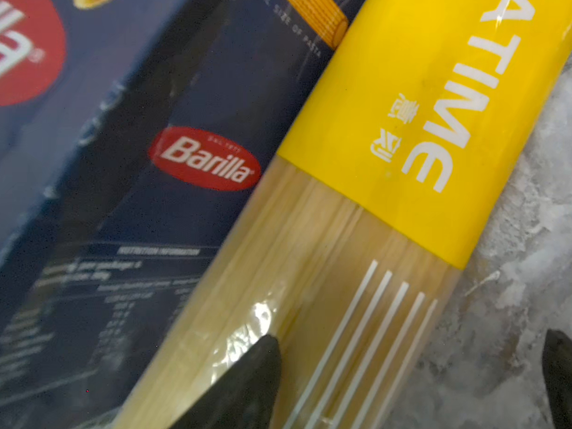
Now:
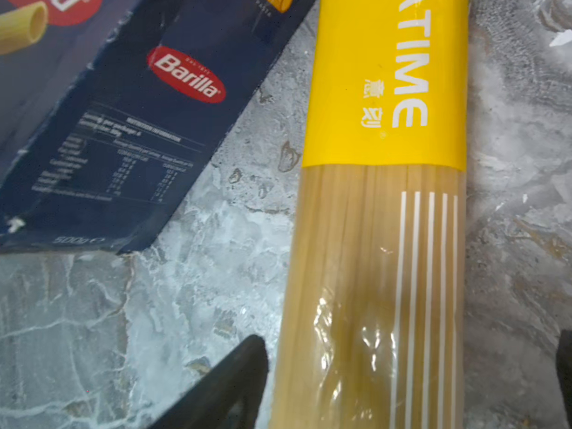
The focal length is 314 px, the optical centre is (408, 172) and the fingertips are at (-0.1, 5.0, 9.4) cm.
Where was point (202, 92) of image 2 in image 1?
[230, 179]
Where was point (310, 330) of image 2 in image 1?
out of view
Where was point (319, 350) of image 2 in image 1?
out of view
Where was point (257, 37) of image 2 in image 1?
[301, 88]
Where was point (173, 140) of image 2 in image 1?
[190, 255]
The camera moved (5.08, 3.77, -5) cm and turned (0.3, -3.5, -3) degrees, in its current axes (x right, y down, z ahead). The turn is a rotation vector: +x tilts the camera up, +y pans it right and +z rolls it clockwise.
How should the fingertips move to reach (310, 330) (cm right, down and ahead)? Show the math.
In image 1: out of view, so can't triangulate
Depth ≈ 11.1 cm
Right of the camera ≈ -3.4 cm
Down from the camera ≈ 5.3 cm
From the fingertips = (right, down, depth) − fingertips = (-3.4, 5.3, 11.1) − (-0.1, 5.0, 9.4) = (-3.3, 0.3, 1.7) cm
Is that point where the fingertips would close? maybe
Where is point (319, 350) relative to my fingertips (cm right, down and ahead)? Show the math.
In image 1: out of view, so can't triangulate
Depth ≈ 10.9 cm
Right of the camera ≈ -3.1 cm
Down from the camera ≈ 5.8 cm
From the fingertips = (right, down, depth) − fingertips = (-3.1, 5.8, 10.9) − (-0.1, 5.0, 9.4) = (-3.0, 0.8, 1.5) cm
Is that point where the fingertips would close? maybe
